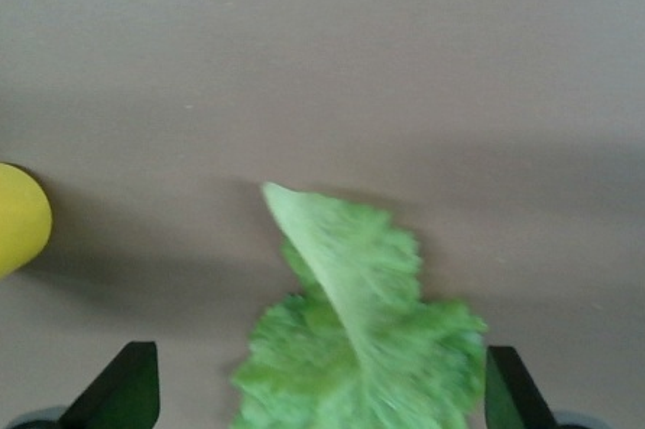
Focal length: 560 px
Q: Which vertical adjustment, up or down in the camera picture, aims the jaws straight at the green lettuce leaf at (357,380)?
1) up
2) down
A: 2) down
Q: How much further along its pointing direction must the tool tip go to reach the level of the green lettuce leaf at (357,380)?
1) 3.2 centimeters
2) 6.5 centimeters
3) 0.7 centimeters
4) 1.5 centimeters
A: 2) 6.5 centimeters
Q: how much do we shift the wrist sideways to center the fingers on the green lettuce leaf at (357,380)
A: Right: 0.9 centimeters.
